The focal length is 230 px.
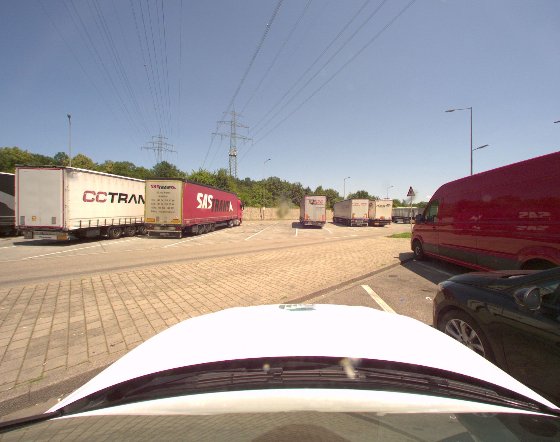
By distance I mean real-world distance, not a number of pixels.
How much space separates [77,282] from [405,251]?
33.3ft

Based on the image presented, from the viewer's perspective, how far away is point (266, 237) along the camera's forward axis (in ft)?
58.5

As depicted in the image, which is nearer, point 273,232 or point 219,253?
point 219,253

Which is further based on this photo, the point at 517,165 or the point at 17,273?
the point at 17,273

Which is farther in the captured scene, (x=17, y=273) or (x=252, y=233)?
(x=252, y=233)

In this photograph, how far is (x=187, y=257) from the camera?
872 centimetres

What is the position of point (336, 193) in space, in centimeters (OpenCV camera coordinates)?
(1838, -878, 7216)

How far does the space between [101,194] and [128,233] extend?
3.31 meters

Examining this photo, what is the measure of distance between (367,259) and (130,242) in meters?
13.7

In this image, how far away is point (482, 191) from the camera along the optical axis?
4.76 m

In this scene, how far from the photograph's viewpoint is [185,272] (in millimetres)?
6018

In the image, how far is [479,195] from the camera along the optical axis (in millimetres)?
4868

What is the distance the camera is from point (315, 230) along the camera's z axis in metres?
24.7

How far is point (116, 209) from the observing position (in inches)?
601

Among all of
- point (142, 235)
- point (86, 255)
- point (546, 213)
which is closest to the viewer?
point (546, 213)

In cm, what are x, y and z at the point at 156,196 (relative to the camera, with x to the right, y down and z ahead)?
(-809, -158, 1559)

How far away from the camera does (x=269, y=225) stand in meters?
31.0

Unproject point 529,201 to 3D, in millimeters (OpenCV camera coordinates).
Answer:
(4262, -326, 3627)

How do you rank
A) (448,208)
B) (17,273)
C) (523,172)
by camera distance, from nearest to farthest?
(523,172), (448,208), (17,273)

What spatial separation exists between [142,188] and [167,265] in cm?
1358

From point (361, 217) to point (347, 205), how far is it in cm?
324

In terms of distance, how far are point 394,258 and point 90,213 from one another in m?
15.7

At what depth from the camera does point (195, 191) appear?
17224 mm
